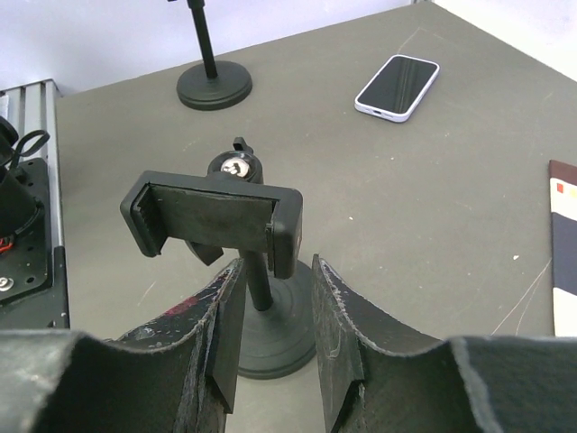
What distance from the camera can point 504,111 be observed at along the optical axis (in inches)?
18.47

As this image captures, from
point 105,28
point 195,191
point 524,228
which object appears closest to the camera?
point 195,191

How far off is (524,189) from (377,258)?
19.2cm

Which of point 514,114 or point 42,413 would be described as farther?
point 514,114

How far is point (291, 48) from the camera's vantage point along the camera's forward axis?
23.62 inches

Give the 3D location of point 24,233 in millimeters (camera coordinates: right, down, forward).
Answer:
(-275, 14, 364)

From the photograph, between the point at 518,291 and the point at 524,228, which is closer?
the point at 518,291

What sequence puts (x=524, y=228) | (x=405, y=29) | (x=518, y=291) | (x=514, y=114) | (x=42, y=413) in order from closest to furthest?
(x=42, y=413), (x=518, y=291), (x=524, y=228), (x=514, y=114), (x=405, y=29)

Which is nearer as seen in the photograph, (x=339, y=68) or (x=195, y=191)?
(x=195, y=191)

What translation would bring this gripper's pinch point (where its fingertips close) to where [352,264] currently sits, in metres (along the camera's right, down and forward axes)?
(0.064, 0.023, 0.188)

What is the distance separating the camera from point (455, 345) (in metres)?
0.034

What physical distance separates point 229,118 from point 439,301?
349 mm

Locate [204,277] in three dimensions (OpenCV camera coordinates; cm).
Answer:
(-8.0, 5.5, 33.7)

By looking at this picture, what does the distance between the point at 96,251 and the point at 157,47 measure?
1.323 feet

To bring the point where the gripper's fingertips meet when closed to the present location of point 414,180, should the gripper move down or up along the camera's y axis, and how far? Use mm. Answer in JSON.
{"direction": "up", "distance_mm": 64}

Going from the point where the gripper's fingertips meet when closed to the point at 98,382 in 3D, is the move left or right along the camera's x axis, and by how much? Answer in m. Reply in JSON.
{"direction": "left", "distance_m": 0.016}

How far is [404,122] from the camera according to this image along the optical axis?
46.4 centimetres

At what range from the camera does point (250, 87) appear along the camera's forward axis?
52.2 centimetres

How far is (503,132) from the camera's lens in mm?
444

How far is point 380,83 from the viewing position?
50.4 cm

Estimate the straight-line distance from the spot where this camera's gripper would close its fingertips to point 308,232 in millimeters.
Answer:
215

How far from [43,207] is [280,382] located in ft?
1.055

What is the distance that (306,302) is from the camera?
11.91 inches

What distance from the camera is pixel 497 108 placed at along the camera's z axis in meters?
0.474

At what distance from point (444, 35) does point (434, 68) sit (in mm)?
135

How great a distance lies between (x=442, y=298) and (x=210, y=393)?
0.932 feet

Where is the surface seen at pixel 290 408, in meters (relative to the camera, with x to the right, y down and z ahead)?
(0.002, 0.142, 0.264)
